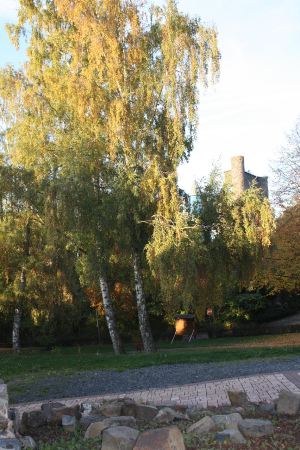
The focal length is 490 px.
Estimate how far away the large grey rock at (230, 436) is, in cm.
569.5
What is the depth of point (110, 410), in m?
7.07
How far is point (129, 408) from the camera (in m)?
7.14
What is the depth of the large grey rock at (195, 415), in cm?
698.4
